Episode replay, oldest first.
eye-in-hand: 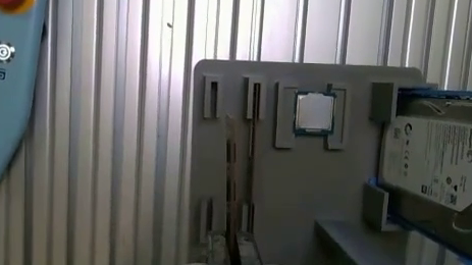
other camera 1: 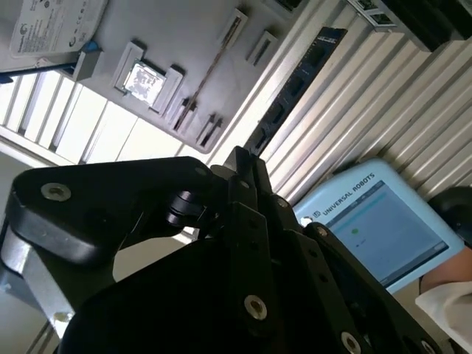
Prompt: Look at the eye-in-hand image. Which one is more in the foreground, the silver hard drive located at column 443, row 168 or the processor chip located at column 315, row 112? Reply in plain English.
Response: Of the processor chip located at column 315, row 112 and the silver hard drive located at column 443, row 168, the one nearer the lens is the silver hard drive.

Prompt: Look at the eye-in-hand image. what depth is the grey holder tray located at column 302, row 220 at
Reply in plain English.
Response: The camera is separated from the grey holder tray located at column 302, row 220 by 37.0 cm.

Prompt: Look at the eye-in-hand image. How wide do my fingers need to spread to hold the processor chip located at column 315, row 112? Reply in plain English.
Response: From the image, the width of the processor chip located at column 315, row 112 is estimated at 3.3 cm.

